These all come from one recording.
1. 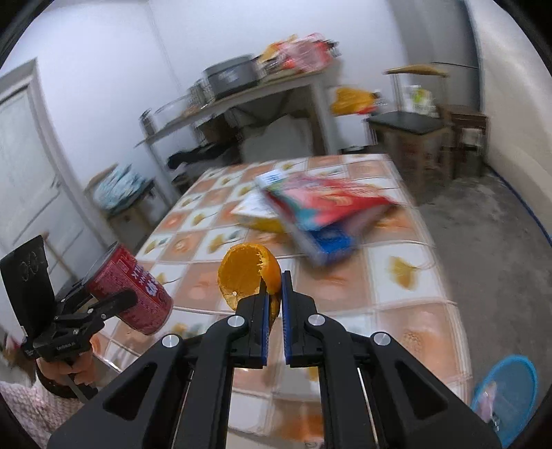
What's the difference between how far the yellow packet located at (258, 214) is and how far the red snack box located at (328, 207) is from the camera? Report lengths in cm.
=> Something like 12.0 cm.
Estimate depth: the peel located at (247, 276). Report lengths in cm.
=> 13.1 cm or so.
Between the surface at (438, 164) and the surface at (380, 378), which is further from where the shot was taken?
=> That's the surface at (438, 164).
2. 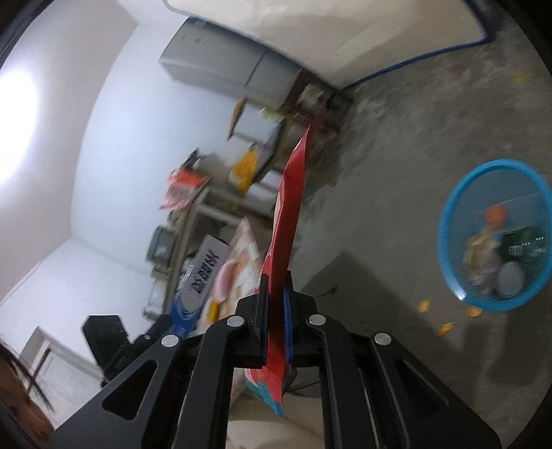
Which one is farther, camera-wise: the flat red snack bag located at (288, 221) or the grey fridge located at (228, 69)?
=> The grey fridge is the more distant one.
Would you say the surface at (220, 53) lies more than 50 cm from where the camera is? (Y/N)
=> Y
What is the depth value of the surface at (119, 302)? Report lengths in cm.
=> Close to 192.7 cm.
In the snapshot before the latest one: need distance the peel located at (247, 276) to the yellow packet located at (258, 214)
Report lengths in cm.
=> 24.2 cm or so.
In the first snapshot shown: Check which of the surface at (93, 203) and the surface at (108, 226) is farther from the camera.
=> Probably the surface at (108, 226).
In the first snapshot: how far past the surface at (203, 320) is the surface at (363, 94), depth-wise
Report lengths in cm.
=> Something like 130.0 cm.
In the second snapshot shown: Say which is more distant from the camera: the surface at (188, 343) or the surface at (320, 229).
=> The surface at (320, 229) is the more distant one.
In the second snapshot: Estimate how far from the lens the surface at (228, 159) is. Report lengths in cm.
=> The depth is 230.2 cm.
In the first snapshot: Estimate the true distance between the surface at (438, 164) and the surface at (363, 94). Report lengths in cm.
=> About 95.3 cm apart.
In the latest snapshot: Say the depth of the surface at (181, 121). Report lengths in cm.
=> That's 202.2 cm.
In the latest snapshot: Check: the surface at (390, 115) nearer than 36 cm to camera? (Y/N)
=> N
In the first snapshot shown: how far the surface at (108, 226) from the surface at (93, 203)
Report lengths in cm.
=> Around 29.1 cm.
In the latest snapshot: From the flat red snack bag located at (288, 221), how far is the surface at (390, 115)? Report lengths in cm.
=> Best guess: 107.9 cm.
